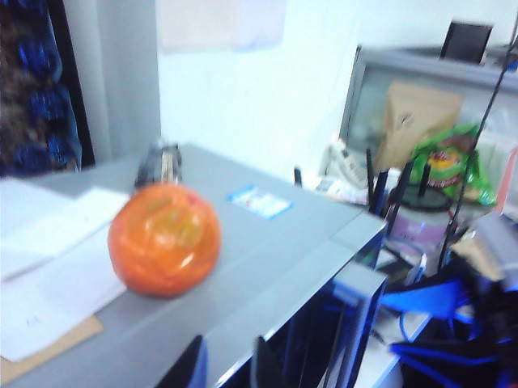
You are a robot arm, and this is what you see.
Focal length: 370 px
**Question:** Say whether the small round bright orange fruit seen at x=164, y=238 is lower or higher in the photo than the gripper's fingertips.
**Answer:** Higher.

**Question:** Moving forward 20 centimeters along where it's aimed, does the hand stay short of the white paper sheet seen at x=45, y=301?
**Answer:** No.

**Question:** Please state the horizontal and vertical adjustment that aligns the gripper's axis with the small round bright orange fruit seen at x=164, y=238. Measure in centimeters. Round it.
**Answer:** Left by 6 centimeters, then down by 6 centimeters.

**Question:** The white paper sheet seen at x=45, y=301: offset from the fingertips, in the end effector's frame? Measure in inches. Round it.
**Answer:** Left by 5 inches, then down by 4 inches, then forward by 5 inches.

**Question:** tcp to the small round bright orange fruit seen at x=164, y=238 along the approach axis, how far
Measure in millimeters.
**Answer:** ~124 millimeters.

